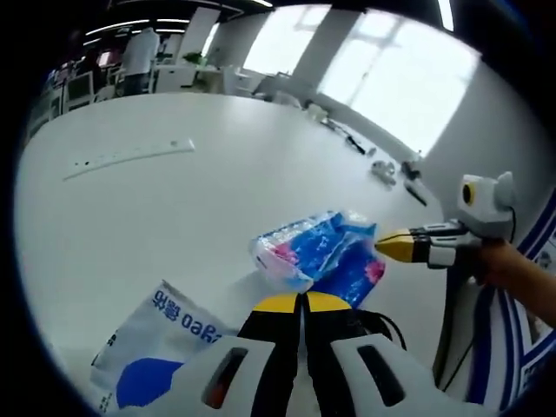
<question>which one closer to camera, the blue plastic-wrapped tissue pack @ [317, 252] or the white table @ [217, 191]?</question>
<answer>blue plastic-wrapped tissue pack</answer>
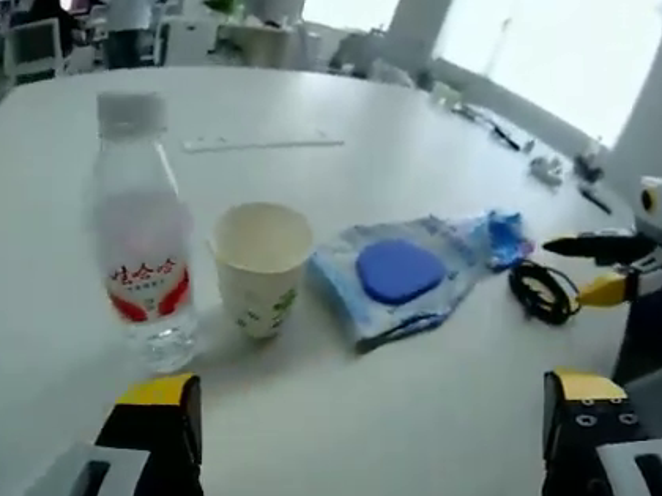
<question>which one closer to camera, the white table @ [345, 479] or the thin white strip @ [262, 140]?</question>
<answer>white table</answer>
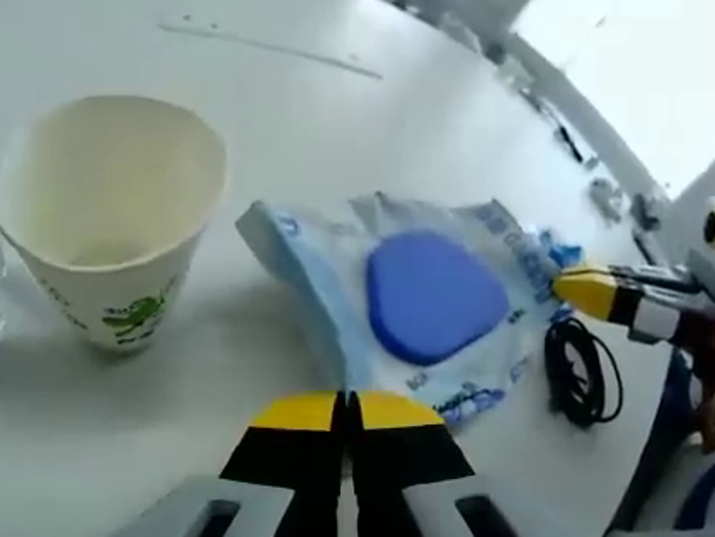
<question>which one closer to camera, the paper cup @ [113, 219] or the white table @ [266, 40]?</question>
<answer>paper cup</answer>
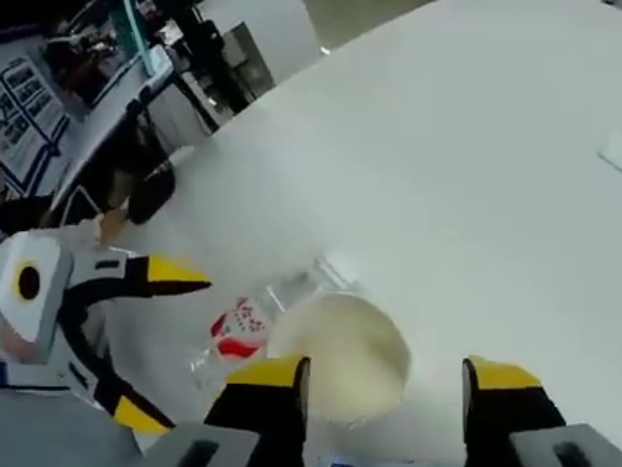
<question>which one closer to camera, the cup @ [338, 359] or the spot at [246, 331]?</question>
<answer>cup @ [338, 359]</answer>
